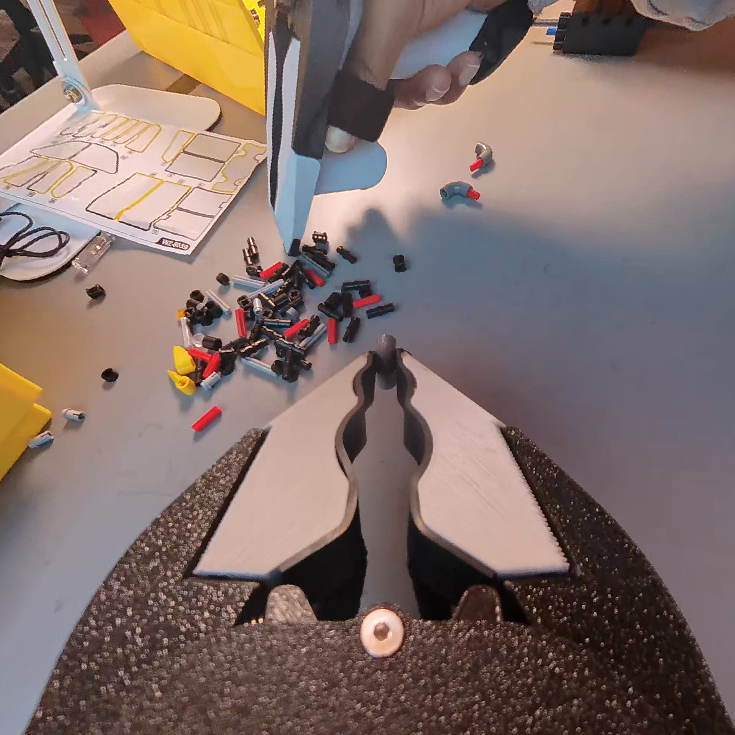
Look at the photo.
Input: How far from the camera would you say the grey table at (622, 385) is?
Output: 17.5 cm.
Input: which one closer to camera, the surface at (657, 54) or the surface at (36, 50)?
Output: The surface at (657, 54).
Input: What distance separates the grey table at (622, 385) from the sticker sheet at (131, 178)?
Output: 37.0 cm.
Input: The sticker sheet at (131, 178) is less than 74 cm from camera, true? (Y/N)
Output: Y.
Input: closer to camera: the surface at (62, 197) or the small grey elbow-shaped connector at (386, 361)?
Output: The small grey elbow-shaped connector at (386, 361).
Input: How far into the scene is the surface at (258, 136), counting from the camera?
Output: 33.6 cm.
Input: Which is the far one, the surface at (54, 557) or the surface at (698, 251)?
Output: The surface at (698, 251).
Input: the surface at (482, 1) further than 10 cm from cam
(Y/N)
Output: Y.
